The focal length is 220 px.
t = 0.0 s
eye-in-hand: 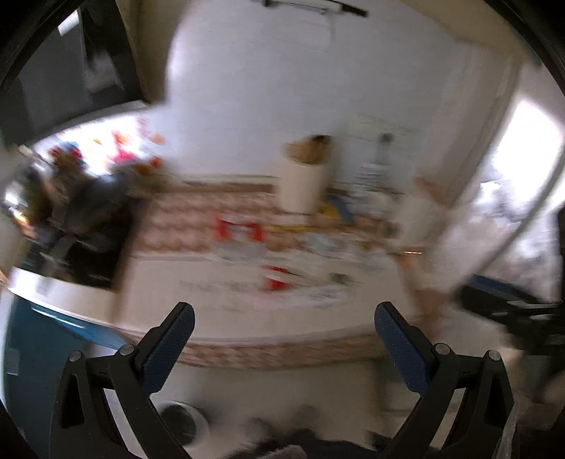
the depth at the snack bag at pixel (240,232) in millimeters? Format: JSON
{"result_mm": 577}

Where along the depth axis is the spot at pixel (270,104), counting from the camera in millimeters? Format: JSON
{"result_mm": 537}

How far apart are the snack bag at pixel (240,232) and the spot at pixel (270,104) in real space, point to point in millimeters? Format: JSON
{"result_mm": 384}

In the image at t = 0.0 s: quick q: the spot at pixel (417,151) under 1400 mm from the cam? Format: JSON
{"result": true}

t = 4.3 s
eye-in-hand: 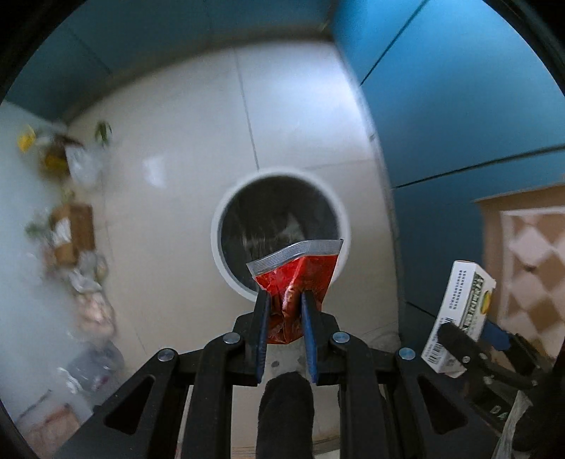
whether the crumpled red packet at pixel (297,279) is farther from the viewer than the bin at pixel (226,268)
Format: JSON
{"result": false}

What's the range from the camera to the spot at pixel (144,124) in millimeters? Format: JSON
{"result_mm": 543}

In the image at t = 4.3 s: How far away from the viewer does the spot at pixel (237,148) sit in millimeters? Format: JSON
{"result_mm": 574}

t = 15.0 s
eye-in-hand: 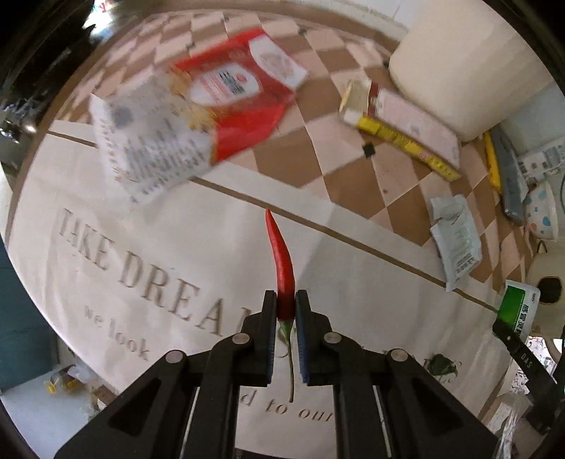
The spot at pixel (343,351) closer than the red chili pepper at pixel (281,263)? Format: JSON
{"result": true}

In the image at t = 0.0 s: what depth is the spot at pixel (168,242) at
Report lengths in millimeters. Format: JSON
{"result_mm": 525}

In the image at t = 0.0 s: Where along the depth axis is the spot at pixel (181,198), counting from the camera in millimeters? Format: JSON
{"result_mm": 644}

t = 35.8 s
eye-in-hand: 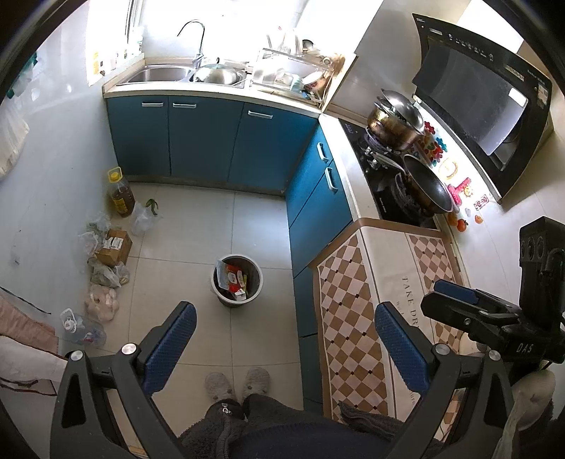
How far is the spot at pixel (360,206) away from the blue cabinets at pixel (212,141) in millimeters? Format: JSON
{"result_mm": 867}

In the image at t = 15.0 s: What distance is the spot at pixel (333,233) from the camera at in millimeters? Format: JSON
{"result_mm": 199}

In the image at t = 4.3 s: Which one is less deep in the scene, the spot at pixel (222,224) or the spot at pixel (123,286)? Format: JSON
{"result": "spot at pixel (222,224)"}

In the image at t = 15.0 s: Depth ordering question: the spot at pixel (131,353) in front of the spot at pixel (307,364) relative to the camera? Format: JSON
{"result": false}

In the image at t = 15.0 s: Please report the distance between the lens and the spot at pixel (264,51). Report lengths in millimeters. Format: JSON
{"result_mm": 199}

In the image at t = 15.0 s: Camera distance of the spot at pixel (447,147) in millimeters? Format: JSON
{"result_mm": 197}

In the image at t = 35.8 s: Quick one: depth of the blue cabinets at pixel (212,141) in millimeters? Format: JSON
{"result_mm": 1060}

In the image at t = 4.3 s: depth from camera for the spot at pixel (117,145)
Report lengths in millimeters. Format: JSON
{"result_mm": 537}

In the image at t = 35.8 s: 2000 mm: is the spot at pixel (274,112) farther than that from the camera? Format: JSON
{"result": false}

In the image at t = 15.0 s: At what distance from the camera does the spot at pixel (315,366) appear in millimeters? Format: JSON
{"result_mm": 66}

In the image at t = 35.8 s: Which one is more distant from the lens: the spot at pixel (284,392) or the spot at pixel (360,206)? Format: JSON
{"result": "spot at pixel (284,392)"}

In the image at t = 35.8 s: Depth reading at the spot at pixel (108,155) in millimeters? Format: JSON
{"result_mm": 881}

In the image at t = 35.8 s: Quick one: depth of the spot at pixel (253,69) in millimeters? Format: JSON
{"result_mm": 807}

